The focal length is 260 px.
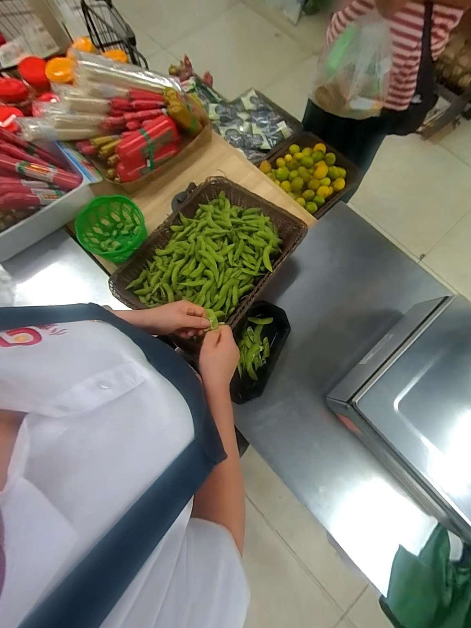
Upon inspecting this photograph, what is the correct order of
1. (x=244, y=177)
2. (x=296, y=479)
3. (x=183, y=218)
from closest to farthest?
1. (x=296, y=479)
2. (x=183, y=218)
3. (x=244, y=177)

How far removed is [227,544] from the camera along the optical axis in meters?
0.288

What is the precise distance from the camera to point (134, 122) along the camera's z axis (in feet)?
2.088

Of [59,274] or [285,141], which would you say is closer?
[59,274]

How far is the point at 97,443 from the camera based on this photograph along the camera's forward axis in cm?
19.8

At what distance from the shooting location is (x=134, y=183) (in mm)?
674

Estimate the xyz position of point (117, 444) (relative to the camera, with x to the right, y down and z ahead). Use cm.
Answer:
(-9.4, 10.4, 20.5)

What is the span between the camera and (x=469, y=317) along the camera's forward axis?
54.3 centimetres

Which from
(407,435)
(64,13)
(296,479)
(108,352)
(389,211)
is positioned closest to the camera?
(108,352)

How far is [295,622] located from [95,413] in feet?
5.401

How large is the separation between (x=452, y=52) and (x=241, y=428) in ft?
6.722

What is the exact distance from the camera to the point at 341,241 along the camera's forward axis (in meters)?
0.654

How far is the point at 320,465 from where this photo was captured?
530 millimetres

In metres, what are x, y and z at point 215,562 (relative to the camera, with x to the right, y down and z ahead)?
(-0.020, 0.254, 0.263)

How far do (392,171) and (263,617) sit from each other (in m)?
2.339

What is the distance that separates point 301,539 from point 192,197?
1383mm

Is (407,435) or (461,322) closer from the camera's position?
(407,435)

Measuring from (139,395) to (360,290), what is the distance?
0.571 meters

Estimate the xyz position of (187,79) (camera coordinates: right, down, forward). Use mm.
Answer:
(-185, -916, 1002)

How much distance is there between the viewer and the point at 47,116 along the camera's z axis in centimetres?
57.1

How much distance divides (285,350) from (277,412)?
135mm

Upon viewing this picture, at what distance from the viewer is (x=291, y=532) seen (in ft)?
3.629

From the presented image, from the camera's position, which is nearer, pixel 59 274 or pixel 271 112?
pixel 59 274
